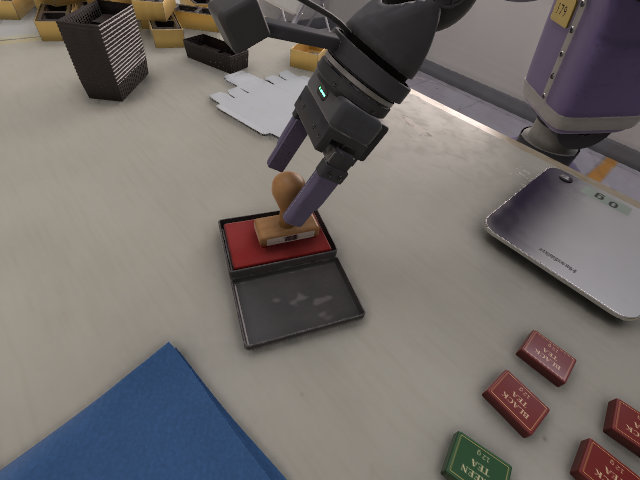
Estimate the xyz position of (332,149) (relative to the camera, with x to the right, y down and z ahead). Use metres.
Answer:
(0.009, -0.065, 0.237)

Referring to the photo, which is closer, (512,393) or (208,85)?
(512,393)

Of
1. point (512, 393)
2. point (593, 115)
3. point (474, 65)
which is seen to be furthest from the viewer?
point (474, 65)

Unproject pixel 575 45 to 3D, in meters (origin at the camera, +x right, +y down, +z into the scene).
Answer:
(0.415, -0.316, 0.538)

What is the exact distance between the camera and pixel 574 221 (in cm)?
41.0

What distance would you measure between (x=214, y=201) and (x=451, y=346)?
29.5 cm

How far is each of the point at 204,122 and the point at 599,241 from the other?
21.66 inches

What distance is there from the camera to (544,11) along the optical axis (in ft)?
6.946

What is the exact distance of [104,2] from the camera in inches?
20.62

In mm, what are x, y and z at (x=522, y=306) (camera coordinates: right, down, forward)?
(205, 67, 335)

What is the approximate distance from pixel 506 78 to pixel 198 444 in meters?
2.963

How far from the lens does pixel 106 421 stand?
0.225m

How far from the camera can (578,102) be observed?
558 mm

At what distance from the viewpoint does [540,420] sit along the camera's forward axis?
25.0 centimetres

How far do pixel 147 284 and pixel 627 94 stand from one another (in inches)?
29.75

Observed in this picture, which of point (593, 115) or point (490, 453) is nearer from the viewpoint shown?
point (490, 453)

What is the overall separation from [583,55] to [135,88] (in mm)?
728

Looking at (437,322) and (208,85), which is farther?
(208,85)

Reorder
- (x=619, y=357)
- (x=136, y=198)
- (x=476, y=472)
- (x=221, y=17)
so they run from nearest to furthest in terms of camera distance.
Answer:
(x=221, y=17) → (x=476, y=472) → (x=619, y=357) → (x=136, y=198)

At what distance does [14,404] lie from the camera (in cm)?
23.0

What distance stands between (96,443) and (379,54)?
1.020 ft

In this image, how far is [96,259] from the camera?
31.8cm

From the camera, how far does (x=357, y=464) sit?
0.747ft
